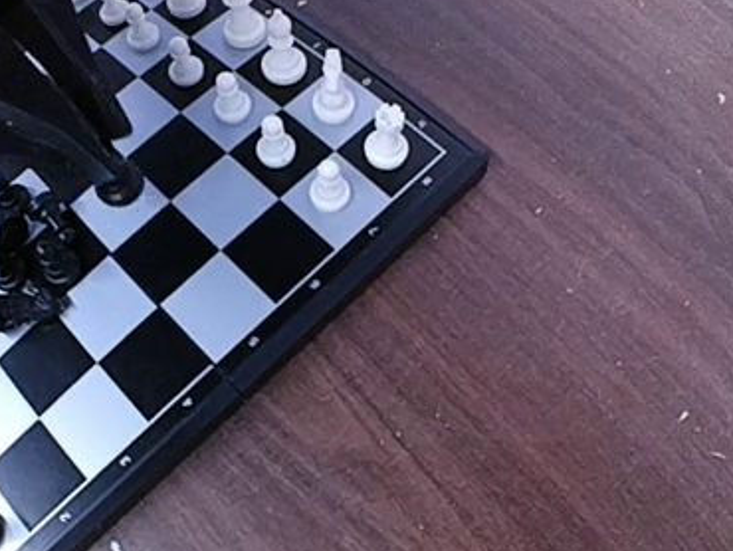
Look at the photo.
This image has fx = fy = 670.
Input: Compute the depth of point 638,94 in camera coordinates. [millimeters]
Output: ~315mm
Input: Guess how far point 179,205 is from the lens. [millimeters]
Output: ~264mm
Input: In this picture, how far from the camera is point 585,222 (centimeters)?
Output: ~28.6cm
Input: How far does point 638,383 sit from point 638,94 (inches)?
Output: ~5.8in
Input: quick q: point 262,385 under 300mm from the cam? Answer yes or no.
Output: Yes
